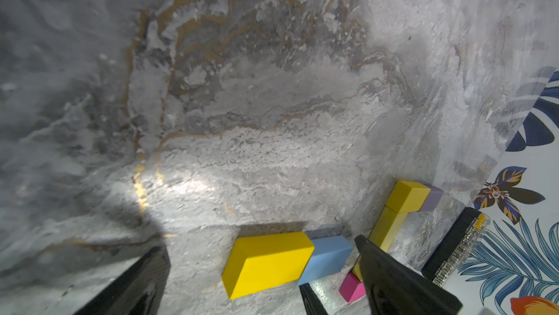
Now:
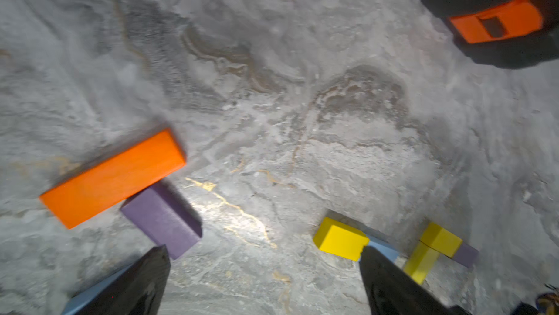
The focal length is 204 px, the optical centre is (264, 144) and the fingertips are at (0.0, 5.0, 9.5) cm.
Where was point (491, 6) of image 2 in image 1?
out of view
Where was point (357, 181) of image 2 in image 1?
[296, 176]
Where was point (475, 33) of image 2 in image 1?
out of view
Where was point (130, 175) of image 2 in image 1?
out of view
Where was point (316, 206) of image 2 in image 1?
[230, 239]
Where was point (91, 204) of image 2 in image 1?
out of view
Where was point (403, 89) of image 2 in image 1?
out of view
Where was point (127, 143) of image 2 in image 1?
out of view
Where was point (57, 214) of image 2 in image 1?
out of view
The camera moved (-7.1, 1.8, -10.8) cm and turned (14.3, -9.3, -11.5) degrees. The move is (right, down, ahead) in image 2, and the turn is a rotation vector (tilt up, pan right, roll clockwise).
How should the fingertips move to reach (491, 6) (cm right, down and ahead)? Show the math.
Same point in image 1: out of view, so can't triangulate
Estimated depth ~ 15.7 cm
Right of the camera ~ 17.6 cm
Down from the camera ~ -9.9 cm
Offset = (right, down, depth) - fingertips = (17.6, -9.9, 15.7) - (0.0, 5.0, 9.5) = (17.6, -14.9, 6.2) cm
Would the fingertips close on that exact spot? no
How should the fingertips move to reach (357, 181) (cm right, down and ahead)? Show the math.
Same point in image 1: (296, 176)
Lens distortion: small
Without the rotation = (296, 176) rotated by (-14.3, 9.3, 11.5) degrees = (322, 244)
Disparity in y = 244 - 181 = 63 px
Pixels from centre = 244 - 144 = 100 px
Depth = (focal length * move down - pixels from centre * move ahead) / disparity = (204 * 1.8 - 100 * (-10.8)) / 63 = (367.2 - (-1080)) / 63 = 1447.2 / 63 = 23.0 cm
Right of the camera ~ 10.6 cm
Down from the camera ~ 3.9 cm
Offset = (right, down, depth) - fingertips = (10.6, 3.9, 23.0) - (0.0, 5.0, 9.5) = (10.6, -1.1, 13.5) cm
Would the fingertips close on that exact spot? no
